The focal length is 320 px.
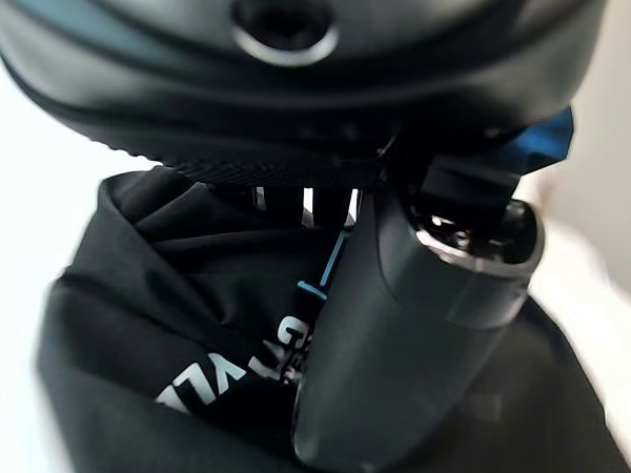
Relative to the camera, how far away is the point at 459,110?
0.177 feet

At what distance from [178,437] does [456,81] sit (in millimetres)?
147

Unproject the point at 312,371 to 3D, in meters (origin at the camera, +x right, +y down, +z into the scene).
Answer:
(-0.001, 0.038, 0.089)

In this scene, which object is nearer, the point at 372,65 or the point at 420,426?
the point at 372,65

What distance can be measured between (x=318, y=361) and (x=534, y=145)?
2.78 inches

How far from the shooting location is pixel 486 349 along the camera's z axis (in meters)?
0.065

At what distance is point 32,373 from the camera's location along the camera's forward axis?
146 mm

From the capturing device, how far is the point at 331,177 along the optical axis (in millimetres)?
76

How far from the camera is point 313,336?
0.302ft

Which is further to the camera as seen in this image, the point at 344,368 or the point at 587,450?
the point at 587,450

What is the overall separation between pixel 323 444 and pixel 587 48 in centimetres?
11.3

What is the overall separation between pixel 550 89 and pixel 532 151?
12 mm

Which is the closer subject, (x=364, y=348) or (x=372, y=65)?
(x=372, y=65)

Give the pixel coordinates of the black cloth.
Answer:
(159, 332)

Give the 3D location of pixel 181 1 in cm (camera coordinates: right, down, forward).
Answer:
(-1.7, -3.0, 4.3)

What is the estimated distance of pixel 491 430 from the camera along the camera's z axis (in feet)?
0.579

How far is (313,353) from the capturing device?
9.0 centimetres

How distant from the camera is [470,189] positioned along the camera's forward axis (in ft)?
0.204
